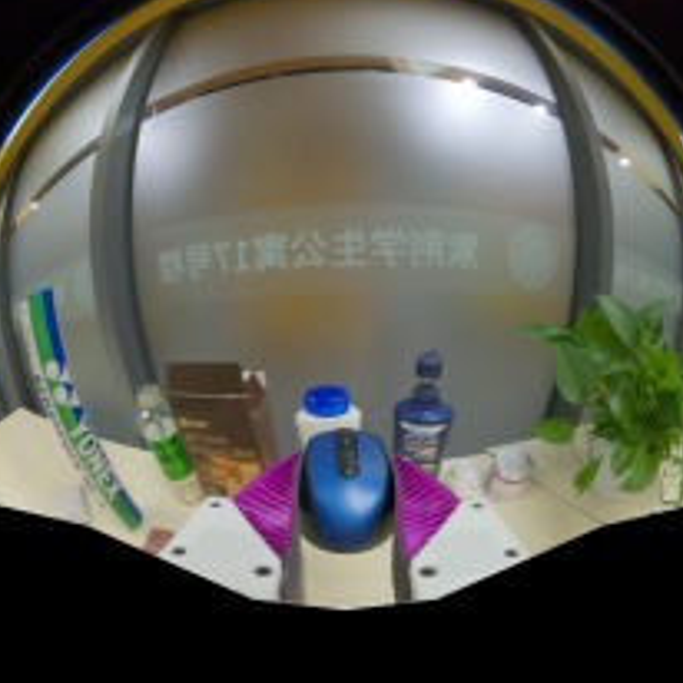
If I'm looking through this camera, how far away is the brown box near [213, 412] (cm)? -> 31.6 cm.
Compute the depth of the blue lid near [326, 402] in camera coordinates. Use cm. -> 33.6 cm.
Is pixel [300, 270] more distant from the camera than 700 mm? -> No.
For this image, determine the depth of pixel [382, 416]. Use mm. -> 571 mm.
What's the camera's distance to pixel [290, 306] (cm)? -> 49.7 cm.
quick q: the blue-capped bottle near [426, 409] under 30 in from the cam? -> Yes.
